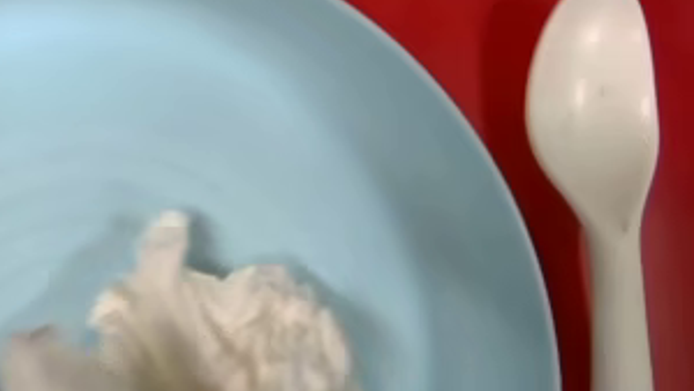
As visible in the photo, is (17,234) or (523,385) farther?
(523,385)

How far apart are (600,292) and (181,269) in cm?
9.6

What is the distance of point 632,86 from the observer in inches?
7.39

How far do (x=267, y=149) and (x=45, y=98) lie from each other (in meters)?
0.05

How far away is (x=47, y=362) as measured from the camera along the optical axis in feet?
0.47

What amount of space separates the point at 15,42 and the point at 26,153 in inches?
0.88

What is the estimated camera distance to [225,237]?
0.16m

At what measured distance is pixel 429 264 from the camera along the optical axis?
0.17 meters

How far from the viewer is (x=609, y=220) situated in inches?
7.28

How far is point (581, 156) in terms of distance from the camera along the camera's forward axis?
0.601ft

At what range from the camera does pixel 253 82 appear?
0.16 metres

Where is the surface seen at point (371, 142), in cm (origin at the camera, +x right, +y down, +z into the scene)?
(0.4, -1.1, 16.1)

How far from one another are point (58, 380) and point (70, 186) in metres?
0.04

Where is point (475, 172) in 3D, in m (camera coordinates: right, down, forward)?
(0.025, -0.005, 0.162)

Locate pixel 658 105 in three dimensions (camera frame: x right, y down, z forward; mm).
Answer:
(74, -22, 201)

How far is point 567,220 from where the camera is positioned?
0.19 metres

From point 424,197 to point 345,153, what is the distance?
19 mm

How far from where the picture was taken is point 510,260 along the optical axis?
165 millimetres

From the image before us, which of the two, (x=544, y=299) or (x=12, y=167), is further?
(x=544, y=299)

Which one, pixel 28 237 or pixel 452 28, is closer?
pixel 28 237

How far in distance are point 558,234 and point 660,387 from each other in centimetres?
4.6
